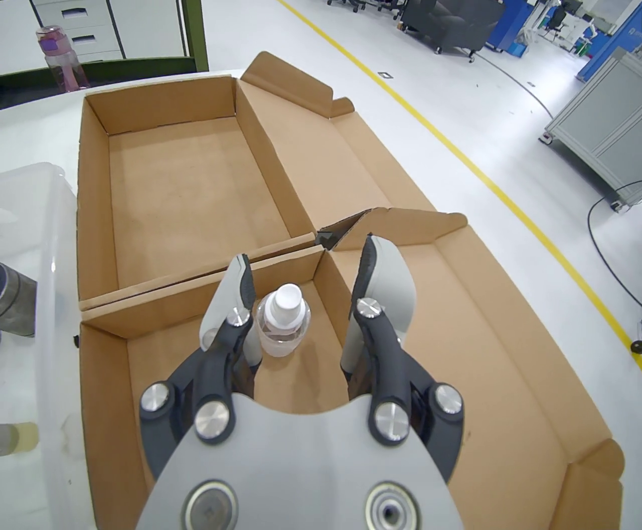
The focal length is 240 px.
camera to point (538,130) distance pls
Answer: 2.215 m
camera to point (459,308) distance pls
Answer: 0.293 m
camera to point (305,134) distance pls
Answer: 0.375 m
